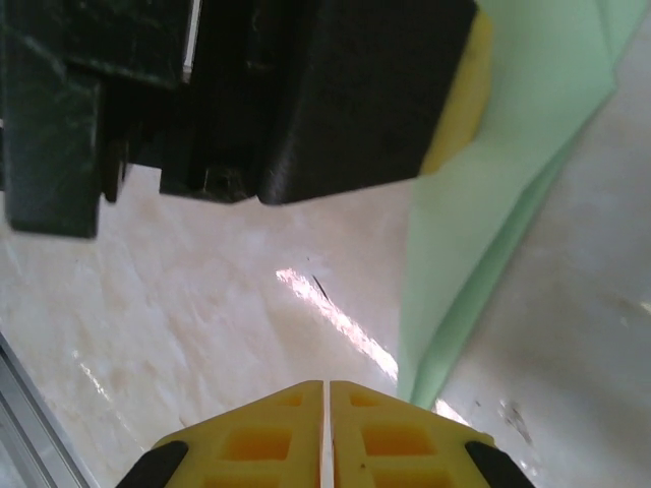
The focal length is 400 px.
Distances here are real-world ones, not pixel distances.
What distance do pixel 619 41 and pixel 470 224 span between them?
0.059 m

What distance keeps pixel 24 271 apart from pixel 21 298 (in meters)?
0.018

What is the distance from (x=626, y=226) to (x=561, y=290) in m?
0.023

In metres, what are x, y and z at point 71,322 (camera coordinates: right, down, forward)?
(-0.143, 0.042, 0.223)

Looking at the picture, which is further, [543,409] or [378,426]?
[543,409]

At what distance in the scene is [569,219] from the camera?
10.9 centimetres

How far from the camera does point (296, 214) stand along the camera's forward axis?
0.150 meters

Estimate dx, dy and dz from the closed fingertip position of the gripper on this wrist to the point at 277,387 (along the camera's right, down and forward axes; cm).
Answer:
(-2.0, 2.0, 6.6)

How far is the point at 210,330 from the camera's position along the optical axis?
174 millimetres

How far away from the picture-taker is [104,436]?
21.6cm

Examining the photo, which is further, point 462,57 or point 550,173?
point 550,173

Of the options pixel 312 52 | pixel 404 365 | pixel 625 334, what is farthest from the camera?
pixel 404 365

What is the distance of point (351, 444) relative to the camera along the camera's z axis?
0.206 feet

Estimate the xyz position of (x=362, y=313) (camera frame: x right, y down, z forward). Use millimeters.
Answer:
(13, 23, 140)

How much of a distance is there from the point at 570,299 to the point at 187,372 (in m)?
0.155

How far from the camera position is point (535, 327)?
115mm

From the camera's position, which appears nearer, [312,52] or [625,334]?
[312,52]

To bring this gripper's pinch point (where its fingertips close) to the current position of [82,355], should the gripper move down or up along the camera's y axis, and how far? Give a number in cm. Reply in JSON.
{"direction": "down", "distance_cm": 2.4}

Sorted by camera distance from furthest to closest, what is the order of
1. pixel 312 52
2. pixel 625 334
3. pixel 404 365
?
pixel 404 365 → pixel 625 334 → pixel 312 52

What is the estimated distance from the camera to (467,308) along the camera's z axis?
0.403 feet

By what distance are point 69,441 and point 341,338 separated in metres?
0.198

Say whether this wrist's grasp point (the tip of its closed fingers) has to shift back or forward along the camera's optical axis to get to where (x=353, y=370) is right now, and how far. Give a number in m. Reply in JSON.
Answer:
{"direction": "forward", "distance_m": 0.049}

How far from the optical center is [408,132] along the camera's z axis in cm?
7.9

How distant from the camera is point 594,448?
109mm

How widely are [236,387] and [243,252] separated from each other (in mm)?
58

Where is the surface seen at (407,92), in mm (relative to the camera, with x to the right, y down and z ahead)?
(15, -29, 74)

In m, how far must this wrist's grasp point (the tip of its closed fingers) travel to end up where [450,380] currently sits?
0.052
